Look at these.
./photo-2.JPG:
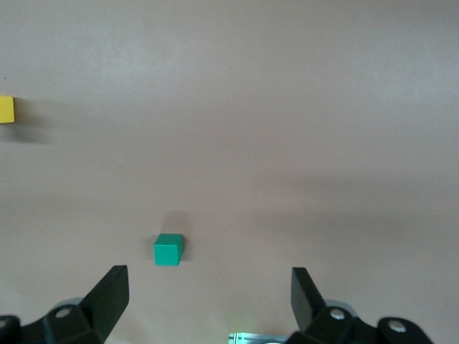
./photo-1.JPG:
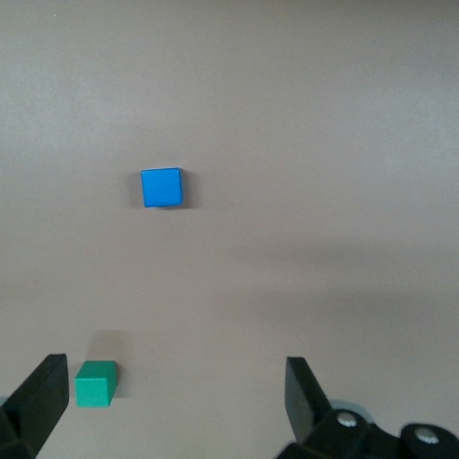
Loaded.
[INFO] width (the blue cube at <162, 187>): 2 in.
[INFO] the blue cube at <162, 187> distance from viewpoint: 19 in.
